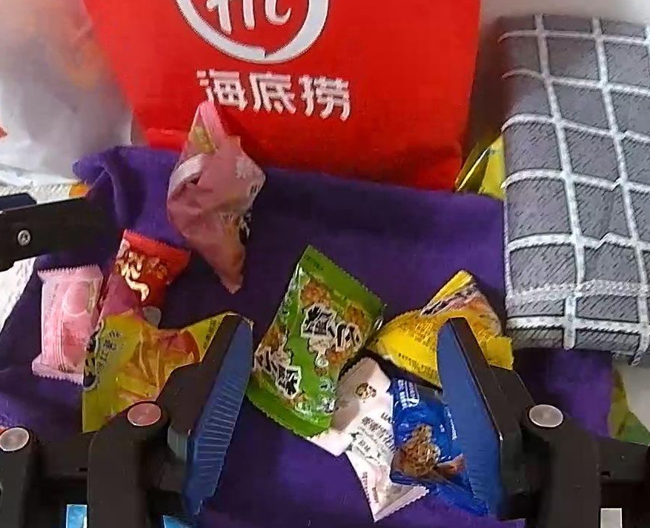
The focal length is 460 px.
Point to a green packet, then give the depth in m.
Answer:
(317, 343), 0.209 m

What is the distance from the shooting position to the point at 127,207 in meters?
0.31

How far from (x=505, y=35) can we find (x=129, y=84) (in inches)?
10.19

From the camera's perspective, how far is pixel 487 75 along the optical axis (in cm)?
28.5

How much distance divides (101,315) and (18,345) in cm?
6.8

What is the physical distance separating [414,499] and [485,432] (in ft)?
0.48

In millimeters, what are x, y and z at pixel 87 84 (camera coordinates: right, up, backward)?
(-176, 126, -283)

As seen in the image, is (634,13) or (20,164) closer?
(634,13)

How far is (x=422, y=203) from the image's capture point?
26.2 cm

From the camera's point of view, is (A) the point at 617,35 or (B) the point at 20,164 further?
(B) the point at 20,164

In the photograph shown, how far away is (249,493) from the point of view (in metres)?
0.21

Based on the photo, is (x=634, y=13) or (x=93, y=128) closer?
(x=634, y=13)

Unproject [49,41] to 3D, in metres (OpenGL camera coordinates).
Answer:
(-0.194, 0.147, -0.247)

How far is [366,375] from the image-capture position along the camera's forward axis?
228 mm

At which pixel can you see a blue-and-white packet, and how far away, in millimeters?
(410, 433), 197 millimeters

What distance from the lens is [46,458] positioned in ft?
0.23

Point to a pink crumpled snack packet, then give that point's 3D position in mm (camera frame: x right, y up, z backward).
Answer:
(213, 189), at (-63, 41, -247)

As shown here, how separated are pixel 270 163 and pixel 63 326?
170 millimetres

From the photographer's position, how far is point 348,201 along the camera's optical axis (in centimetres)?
27.7

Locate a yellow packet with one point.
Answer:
(448, 313)

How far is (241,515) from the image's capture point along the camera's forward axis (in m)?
0.20
